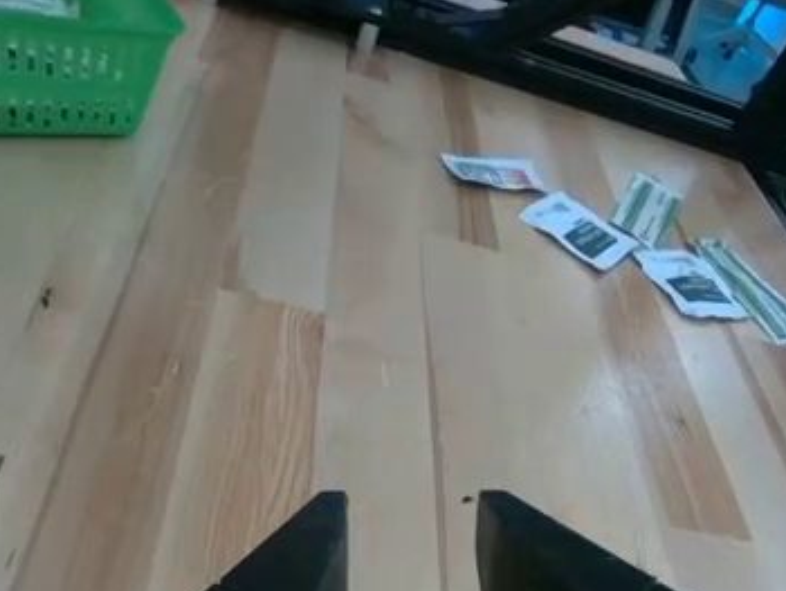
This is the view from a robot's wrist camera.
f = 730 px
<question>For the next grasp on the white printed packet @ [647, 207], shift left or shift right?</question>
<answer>right</answer>
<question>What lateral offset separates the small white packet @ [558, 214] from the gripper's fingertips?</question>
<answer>right by 10.8cm</answer>
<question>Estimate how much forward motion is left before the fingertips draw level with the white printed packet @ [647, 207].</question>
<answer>about 37.3cm</answer>
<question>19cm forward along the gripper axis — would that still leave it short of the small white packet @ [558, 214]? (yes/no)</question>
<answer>yes</answer>
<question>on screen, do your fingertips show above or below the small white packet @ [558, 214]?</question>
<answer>below</answer>
